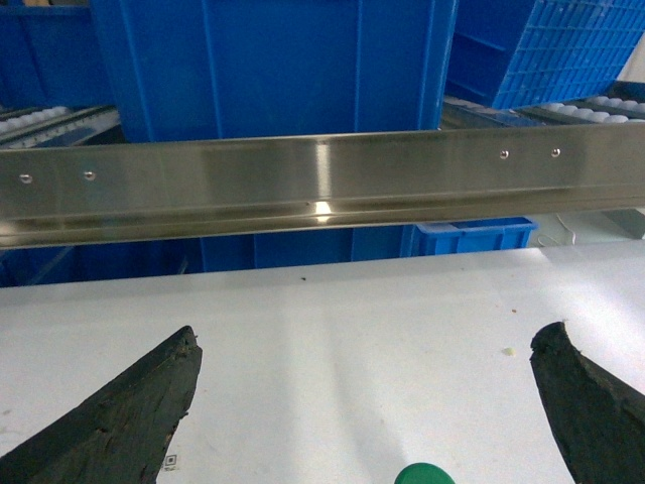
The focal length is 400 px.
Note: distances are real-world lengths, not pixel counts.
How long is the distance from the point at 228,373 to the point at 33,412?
16.4 cm

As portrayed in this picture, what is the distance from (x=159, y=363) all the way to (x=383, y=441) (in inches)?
11.16

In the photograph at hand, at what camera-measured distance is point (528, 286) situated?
0.47 m

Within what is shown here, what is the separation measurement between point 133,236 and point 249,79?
0.633 feet

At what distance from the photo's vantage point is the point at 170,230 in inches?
16.11

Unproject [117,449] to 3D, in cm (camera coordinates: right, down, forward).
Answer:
(-3.6, 3.4, 6.8)

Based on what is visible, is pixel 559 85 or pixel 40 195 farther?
pixel 559 85

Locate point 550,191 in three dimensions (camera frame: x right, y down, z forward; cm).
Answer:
(24.3, -6.4, 44.1)

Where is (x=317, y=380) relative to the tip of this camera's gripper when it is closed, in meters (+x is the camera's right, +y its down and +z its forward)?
(-0.019, 0.097, 0.268)

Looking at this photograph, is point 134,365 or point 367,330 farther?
point 367,330

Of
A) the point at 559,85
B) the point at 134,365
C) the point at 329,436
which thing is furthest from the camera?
the point at 559,85

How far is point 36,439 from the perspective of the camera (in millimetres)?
63

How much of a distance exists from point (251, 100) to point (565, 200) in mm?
356

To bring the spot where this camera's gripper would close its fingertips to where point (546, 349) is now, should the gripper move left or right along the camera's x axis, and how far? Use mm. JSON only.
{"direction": "right", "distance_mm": 42}

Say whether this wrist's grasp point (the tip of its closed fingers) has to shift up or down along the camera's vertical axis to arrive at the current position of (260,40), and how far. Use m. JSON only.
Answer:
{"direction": "up", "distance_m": 0.207}

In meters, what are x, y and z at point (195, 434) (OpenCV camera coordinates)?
(-0.109, 0.151, 0.329)

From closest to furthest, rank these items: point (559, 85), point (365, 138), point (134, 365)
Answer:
1. point (134, 365)
2. point (365, 138)
3. point (559, 85)

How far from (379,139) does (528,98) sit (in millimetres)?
478

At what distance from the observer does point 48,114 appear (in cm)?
75.6

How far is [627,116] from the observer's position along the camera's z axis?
72.3cm

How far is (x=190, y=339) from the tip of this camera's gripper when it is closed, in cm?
4.2

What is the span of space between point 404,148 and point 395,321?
177mm

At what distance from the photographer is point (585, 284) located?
47.9cm

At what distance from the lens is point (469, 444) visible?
1.046 ft

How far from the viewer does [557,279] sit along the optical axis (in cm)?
48.7

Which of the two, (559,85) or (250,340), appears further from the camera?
(559,85)

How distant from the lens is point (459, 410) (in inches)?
13.48
